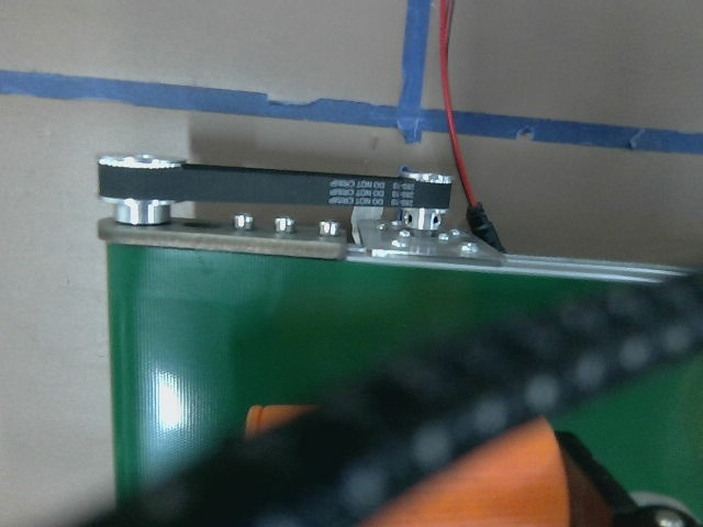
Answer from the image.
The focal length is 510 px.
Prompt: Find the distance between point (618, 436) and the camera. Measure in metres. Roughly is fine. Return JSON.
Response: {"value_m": 0.19}

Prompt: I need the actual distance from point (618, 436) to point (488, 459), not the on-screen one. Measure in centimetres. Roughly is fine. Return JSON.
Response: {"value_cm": 8}

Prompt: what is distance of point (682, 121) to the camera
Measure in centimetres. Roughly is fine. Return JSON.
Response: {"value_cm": 23}

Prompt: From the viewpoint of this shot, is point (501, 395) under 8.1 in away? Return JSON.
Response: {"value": true}

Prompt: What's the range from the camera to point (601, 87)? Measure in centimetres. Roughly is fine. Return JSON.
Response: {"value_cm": 23}

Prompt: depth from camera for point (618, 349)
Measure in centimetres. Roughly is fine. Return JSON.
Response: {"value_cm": 17}

